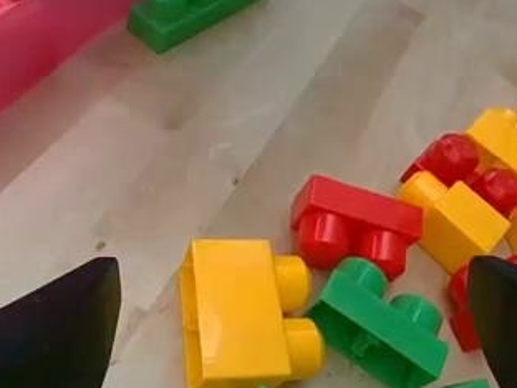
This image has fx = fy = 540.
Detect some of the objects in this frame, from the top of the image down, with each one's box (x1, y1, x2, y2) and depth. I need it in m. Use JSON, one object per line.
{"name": "red toy block", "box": [401, 133, 479, 187], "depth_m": 0.320}
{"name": "yellow toy block", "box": [399, 171, 510, 274], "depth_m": 0.295}
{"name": "red toy block", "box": [290, 176, 423, 280], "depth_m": 0.277}

